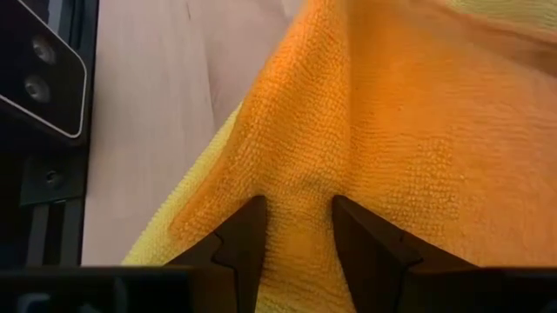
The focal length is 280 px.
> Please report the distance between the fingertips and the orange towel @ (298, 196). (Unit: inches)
0.3 in.
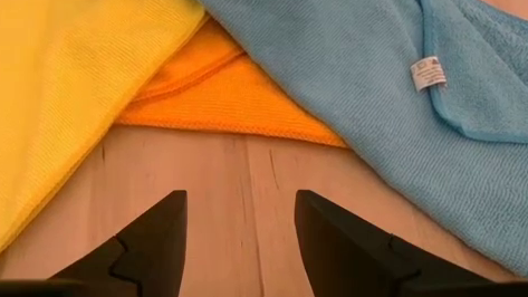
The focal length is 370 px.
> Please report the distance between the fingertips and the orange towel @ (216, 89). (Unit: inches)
5.4 in.
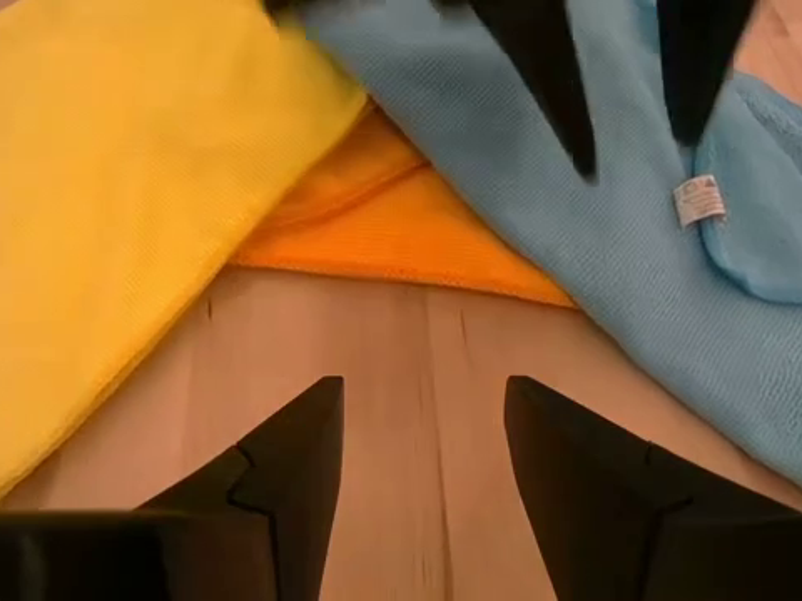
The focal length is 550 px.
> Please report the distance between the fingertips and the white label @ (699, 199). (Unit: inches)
7.5 in.
